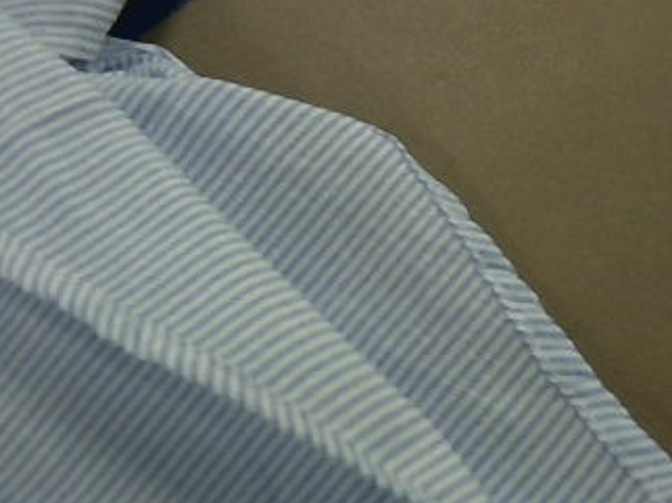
Checking: how far is the surface at x=42, y=188 from the surface at x=422, y=59, in millimeters?

80 mm.

How far back from the lens is the surface at x=205, y=293, in millimeters?

177 mm.

Compared with the surface at x=597, y=493, is the surface at x=537, y=44 farther from the camera?

Yes.

Check: the surface at x=602, y=282 nearer than 400 mm to camera?

Yes.

